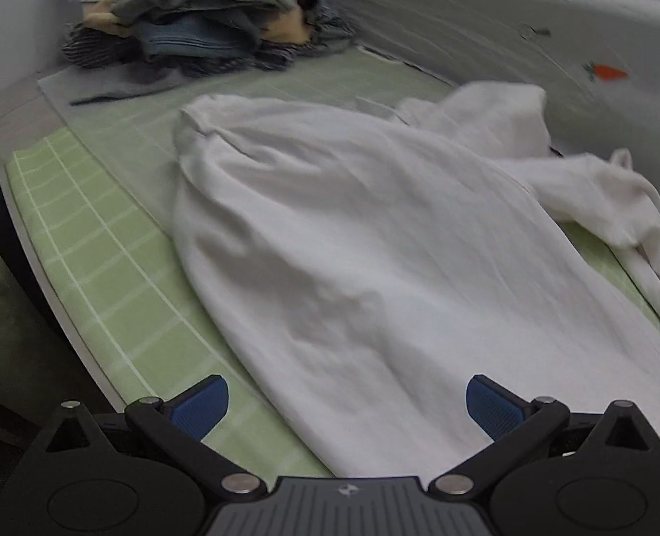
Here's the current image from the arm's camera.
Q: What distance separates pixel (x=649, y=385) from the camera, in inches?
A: 9.7 in
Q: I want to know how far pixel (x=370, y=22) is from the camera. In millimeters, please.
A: 577 mm
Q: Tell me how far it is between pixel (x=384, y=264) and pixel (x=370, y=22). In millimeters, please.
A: 569 mm
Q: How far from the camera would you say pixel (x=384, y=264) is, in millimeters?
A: 261 mm
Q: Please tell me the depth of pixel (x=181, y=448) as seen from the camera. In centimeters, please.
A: 6.9 cm
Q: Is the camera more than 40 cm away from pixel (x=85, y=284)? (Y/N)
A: N
